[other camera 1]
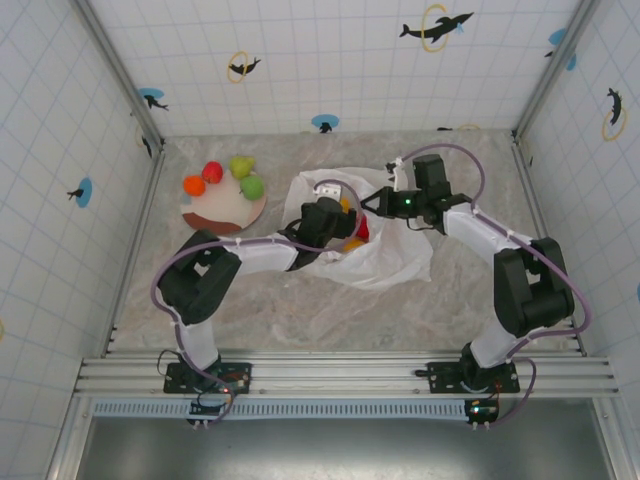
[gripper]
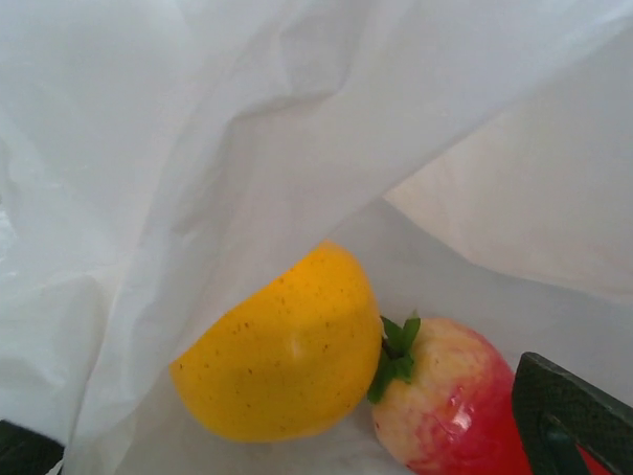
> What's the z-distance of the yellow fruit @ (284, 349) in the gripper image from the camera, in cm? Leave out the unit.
13.2
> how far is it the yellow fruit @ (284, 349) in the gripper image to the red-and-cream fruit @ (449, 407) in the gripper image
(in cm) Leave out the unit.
6.5
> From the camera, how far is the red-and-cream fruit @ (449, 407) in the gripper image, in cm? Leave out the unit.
14.6
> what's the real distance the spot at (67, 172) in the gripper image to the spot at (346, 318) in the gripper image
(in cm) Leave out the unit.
16.2
